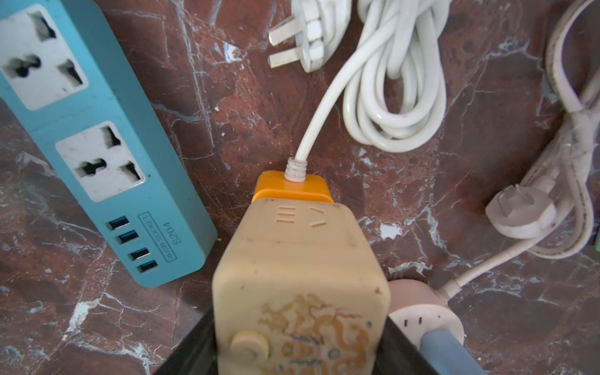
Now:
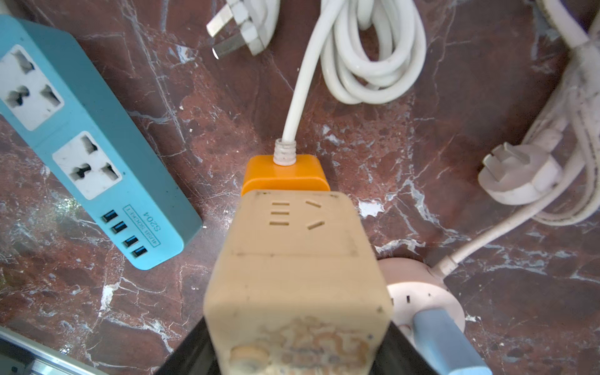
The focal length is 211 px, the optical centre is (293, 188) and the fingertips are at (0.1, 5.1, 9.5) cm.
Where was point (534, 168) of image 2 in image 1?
[539, 209]
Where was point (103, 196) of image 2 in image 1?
[116, 199]
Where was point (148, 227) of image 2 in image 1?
[165, 238]
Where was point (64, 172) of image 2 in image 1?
[68, 165]
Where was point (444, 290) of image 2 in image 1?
[449, 311]
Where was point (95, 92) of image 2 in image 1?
[122, 76]
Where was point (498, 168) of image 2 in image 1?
[507, 205]
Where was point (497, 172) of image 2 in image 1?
[507, 209]
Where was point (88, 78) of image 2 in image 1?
[115, 59]
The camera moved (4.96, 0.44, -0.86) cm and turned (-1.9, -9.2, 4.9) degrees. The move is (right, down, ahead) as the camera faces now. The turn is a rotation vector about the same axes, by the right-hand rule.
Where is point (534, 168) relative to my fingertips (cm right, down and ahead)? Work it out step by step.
Same point in image 1: (539, 209)
Lens distortion: small
With the camera's turn undone = (539, 209) rotated by (1.9, 9.2, -4.9) degrees = (639, 178)
Disparity in x = 639 - 534 = 105 px
Pixels from centre = 639 - 293 = 346 px
Depth = (focal length * move right - pixels from centre * move ahead) / disparity = (211 * 4.96 - 346 * (-0.86)) / 105 = (1046.56 - (-297.56)) / 105 = 1344.12 / 105 = 12.8 cm
Right of the camera = (x - centre x) * depth / focal length = (534 - 293) * 12.8 / 211 = 14.6 cm
Down from the camera = (y - centre y) * depth / focal length = (168 - 188) * 12.8 / 211 = -1.2 cm
From the fingertips = (right, down, depth) - fingertips = (14.6, -1.2, 12.8) - (0.1, 5.1, 9.5) = (14.5, -6.3, 3.3) cm
Would closing now pinch that exact spot? no
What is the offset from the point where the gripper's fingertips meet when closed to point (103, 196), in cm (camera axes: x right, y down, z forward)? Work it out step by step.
Same point in image 1: (116, 199)
Lens distortion: small
With the camera's turn undone = (116, 199) rotated by (1.9, 9.2, -4.9) degrees = (169, 203)
Disparity in x = 169 - 103 = 66 px
Pixels from centre = 169 - 293 = -124 px
Depth = (focal length * move right - pixels from centre * move ahead) / disparity = (211 * 4.96 - (-124) * (-0.86)) / 66 = (1046.56 - 106.64) / 66 = 939.92 / 66 = 14.2 cm
Right of the camera = (x - centre x) * depth / focal length = (103 - 293) * 14.2 / 211 = -12.8 cm
Down from the camera = (y - centre y) * depth / focal length = (196 - 188) * 14.2 / 211 = 0.5 cm
From the fingertips = (right, down, depth) - fingertips = (-12.8, 0.5, 14.2) - (0.1, 5.1, 9.5) = (-12.9, -4.6, 4.7) cm
Would closing now pinch that exact spot? no
